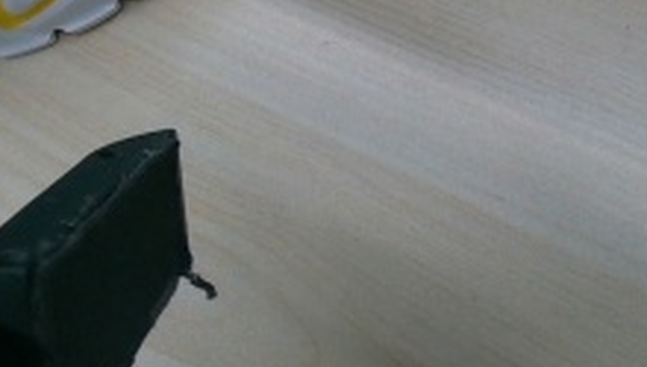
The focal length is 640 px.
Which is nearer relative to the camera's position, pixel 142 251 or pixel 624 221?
pixel 142 251

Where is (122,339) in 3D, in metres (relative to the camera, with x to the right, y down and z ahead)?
(-0.024, 0.018, 0.081)

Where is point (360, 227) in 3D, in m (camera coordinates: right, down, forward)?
(0.009, 0.010, 0.153)

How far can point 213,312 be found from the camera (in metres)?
0.150

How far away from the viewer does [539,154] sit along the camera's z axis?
0.154 m

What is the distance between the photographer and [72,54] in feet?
0.573

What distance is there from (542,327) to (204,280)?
77 millimetres

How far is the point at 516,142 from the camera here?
0.510 ft

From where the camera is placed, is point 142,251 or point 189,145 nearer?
point 142,251

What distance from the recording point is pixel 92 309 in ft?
0.244

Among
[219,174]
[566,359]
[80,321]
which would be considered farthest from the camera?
[219,174]

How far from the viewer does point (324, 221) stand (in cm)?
15.4

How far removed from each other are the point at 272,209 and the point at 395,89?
44 mm

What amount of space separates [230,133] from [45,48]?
0.188 feet

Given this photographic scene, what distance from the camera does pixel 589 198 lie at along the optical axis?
0.149m

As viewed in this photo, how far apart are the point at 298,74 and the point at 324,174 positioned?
2.9 centimetres

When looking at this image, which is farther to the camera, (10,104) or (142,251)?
(10,104)

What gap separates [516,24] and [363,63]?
0.043 m

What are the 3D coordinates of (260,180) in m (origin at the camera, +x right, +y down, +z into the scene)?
(-0.015, -0.001, 0.159)

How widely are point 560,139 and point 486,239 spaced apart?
3.2 cm

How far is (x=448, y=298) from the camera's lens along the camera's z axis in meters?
0.145

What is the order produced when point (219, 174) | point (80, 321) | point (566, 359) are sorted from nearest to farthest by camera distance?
point (80, 321), point (566, 359), point (219, 174)

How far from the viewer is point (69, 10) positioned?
16.9 centimetres
